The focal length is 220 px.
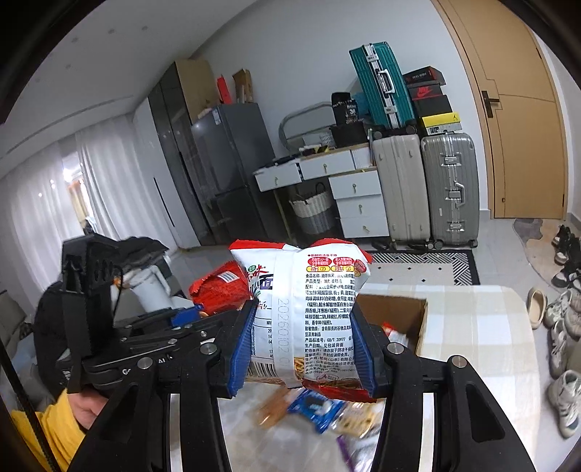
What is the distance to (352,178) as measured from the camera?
5.442ft

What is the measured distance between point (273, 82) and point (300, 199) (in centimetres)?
151.8

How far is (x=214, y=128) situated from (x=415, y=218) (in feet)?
7.257

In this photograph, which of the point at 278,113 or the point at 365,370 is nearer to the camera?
the point at 365,370

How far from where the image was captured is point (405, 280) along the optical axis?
53.61 inches

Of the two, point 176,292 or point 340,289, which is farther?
point 176,292

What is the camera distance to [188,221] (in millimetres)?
3369

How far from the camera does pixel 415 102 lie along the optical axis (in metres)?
1.195

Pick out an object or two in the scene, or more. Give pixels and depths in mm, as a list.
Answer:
- crinkled white noodle-snack packet (309, 309): 107 mm

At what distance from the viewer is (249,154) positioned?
7.414 feet

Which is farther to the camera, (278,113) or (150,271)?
(278,113)

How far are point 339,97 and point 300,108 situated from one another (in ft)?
2.741

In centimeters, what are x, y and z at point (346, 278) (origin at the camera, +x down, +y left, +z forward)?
(1.3, -2.4, 11.2)

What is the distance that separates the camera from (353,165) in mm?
1614

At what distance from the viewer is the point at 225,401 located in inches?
16.09

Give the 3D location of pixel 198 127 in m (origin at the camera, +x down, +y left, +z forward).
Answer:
(-1.497, 1.214, 2.163)

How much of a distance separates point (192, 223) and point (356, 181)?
2804 millimetres

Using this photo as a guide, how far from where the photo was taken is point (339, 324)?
0.344 feet
